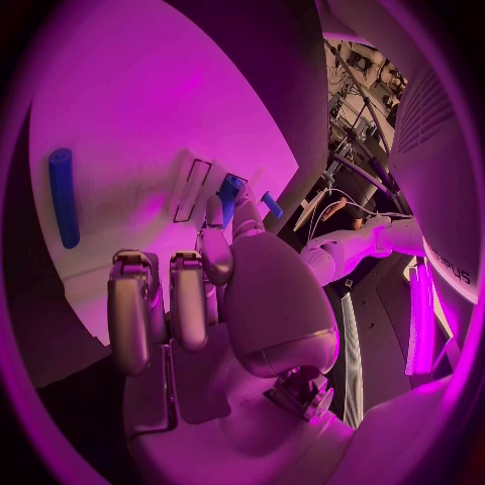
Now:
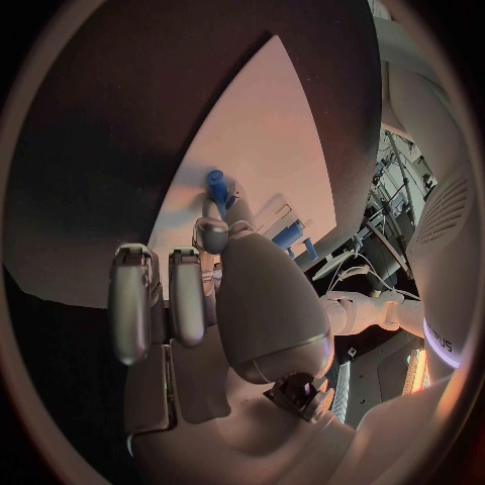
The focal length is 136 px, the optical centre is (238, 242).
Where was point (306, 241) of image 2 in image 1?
[265, 198]
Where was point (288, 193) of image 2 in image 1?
[201, 147]
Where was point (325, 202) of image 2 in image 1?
[272, 142]
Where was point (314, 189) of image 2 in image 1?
[246, 127]
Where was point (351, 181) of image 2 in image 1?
[300, 105]
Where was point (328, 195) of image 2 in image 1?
[273, 131]
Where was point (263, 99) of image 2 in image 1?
out of view
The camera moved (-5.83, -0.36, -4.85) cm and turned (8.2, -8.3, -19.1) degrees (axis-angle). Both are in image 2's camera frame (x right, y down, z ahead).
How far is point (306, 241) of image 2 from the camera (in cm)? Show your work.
Same point in image 1: (265, 198)
Lens distortion: too large to triangulate
Depth ≈ 28.7 cm
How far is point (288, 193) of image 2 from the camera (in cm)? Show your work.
Same point in image 1: (201, 147)
Lens distortion: too large to triangulate
Depth ≈ 16.1 cm
